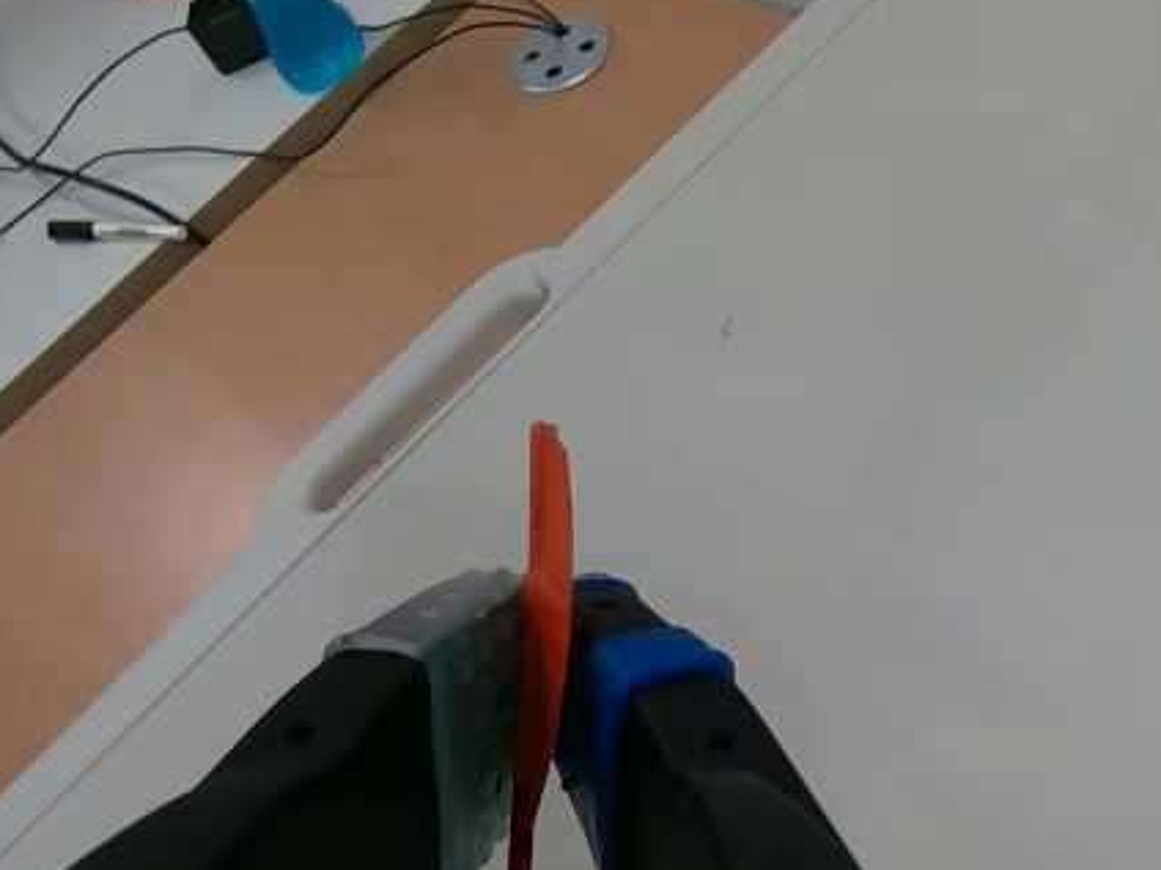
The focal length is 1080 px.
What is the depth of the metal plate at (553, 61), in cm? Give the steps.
Real span ≈ 7.6 cm
Opposite edges: (510, 71), (610, 41)
Apparent span = √((610 - 510)² + (71 - 41)²) = 104 px
Depth = focal length × real span / apparent span = 1080 × 7.6 / 104 = 78.9 cm
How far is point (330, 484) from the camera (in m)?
0.344
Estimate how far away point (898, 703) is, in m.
0.261
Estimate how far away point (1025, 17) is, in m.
0.348
